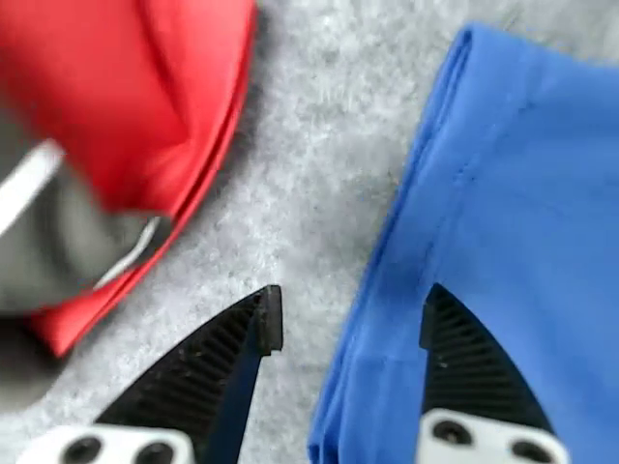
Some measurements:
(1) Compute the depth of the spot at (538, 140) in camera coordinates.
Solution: 117 millimetres
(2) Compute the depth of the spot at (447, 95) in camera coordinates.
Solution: 110 millimetres
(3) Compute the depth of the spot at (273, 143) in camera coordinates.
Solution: 120 millimetres
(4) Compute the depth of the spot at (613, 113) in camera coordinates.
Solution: 111 millimetres
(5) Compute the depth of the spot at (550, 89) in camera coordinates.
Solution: 107 millimetres
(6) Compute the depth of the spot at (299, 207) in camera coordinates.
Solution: 127 millimetres
